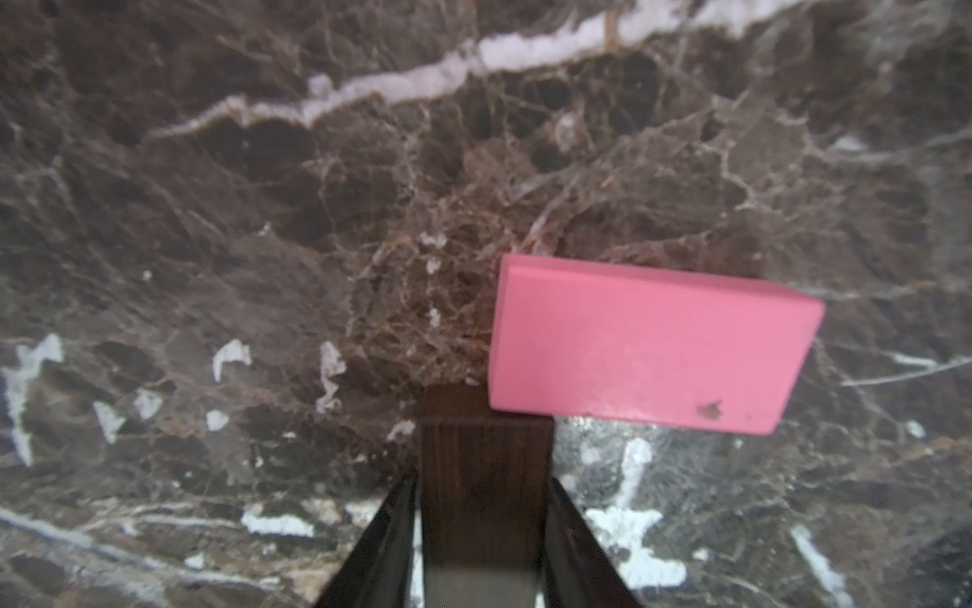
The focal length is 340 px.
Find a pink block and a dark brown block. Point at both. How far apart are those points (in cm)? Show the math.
Pink block: at (622, 343), depth: about 6.6 cm
Dark brown block: at (484, 450), depth: about 7.3 cm
Gap across the image: about 3.5 cm
Depth gap = 7.3 - 6.6 = 0.7 cm
Straight-line distance = sqrt(gap across the image^2 + depth gap^2) = sqrt(3.5^2 + 0.7^2) = 3.6 cm
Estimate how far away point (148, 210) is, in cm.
7.4
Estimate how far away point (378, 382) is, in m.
0.09
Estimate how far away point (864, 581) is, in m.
0.10
